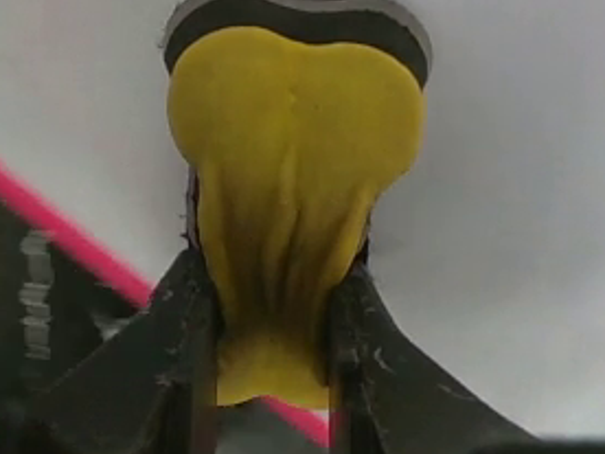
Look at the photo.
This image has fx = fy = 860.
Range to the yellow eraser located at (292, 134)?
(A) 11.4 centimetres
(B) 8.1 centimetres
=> (A) 11.4 centimetres
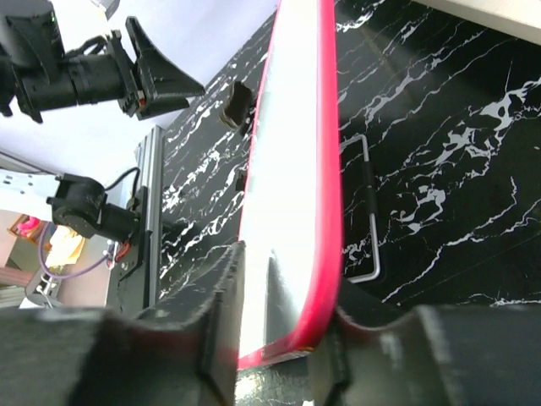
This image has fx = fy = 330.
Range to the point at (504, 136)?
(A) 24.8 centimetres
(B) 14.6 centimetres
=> (A) 24.8 centimetres
